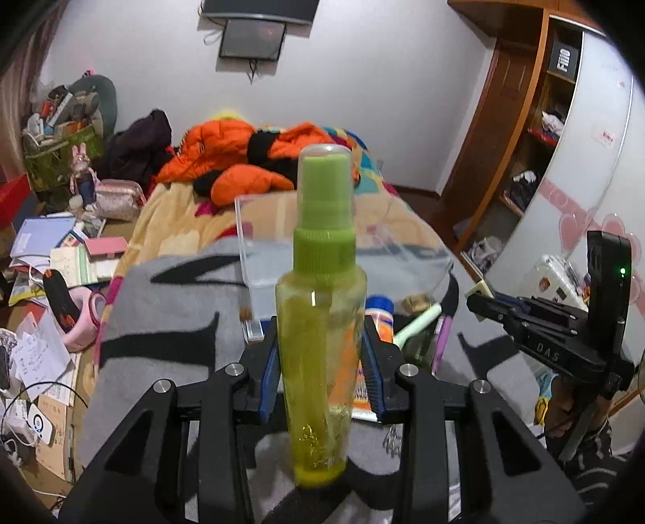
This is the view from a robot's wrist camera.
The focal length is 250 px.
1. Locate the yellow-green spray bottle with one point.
[321, 323]
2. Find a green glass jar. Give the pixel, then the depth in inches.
Not in the image
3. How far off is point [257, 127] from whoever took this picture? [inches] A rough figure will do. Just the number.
61
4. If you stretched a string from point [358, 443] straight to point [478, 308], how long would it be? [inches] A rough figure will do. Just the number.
6
